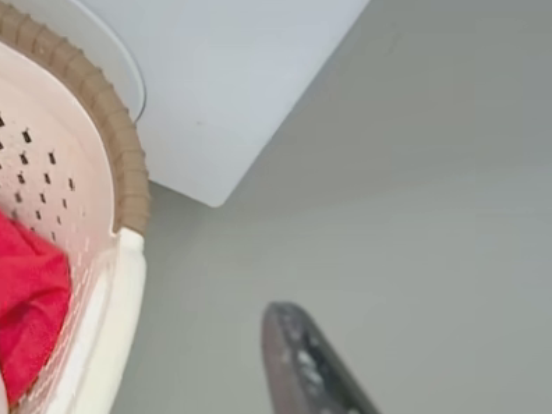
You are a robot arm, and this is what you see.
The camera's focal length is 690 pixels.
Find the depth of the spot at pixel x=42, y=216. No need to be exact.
About 31 cm from the camera.
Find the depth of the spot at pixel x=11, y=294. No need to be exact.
About 29 cm from the camera.
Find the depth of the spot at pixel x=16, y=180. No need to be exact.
About 30 cm from the camera.
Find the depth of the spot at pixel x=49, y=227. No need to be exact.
About 31 cm from the camera.
